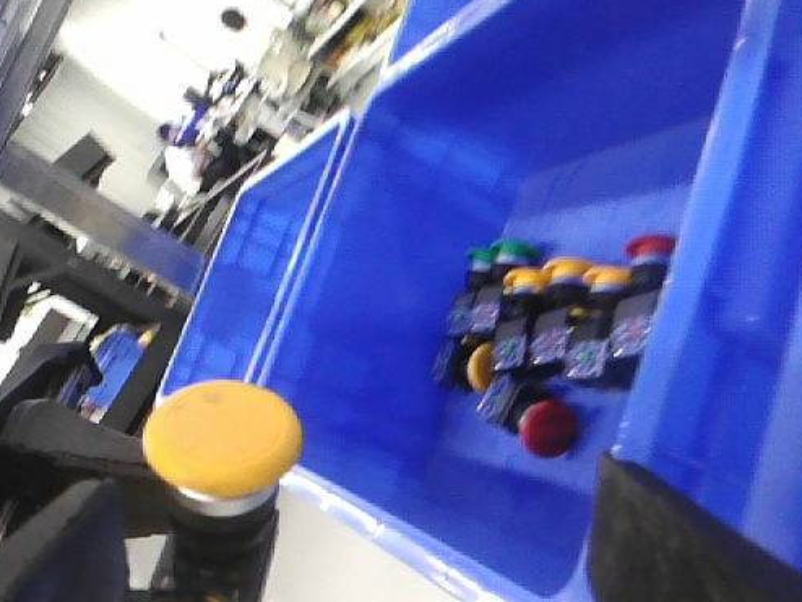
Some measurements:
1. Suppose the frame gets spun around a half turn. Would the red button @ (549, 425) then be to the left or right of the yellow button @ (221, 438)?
left
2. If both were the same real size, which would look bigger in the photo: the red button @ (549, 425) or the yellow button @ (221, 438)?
the yellow button
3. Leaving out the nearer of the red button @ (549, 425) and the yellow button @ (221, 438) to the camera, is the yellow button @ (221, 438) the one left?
no
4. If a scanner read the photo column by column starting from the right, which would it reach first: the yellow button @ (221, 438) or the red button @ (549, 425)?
the red button
